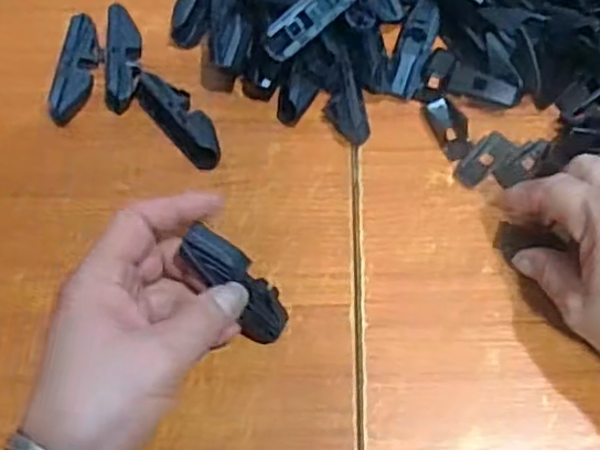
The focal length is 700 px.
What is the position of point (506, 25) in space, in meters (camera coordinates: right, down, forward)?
(0.129, -0.125, 0.431)

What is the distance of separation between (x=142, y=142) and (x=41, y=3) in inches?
5.06

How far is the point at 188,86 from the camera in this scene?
0.46 metres

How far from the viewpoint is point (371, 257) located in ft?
1.31

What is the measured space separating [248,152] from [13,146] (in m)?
0.15

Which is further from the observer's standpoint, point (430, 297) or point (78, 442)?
point (430, 297)

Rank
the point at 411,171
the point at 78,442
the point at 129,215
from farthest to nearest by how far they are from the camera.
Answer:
the point at 411,171 → the point at 129,215 → the point at 78,442

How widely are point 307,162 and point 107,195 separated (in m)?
0.12

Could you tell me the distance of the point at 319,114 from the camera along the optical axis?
0.44 metres

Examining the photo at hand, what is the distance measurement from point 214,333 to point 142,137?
163 millimetres

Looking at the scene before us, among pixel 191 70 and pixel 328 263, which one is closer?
pixel 328 263

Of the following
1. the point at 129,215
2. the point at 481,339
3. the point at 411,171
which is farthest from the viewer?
the point at 411,171

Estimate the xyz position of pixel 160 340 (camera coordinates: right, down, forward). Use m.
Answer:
(-0.061, 0.051, 0.316)

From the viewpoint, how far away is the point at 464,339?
37.8 cm

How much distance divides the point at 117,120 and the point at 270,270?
0.14 metres

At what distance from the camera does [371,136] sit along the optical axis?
0.43 m

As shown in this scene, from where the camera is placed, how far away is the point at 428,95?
446 mm

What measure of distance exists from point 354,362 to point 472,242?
9.9 centimetres

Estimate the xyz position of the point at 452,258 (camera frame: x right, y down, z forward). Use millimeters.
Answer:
(88, 19, 398)

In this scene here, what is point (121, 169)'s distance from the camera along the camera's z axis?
43.5 cm

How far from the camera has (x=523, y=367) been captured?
368mm

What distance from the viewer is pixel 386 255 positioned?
40.0cm

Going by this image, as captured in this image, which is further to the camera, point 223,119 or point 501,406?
point 223,119
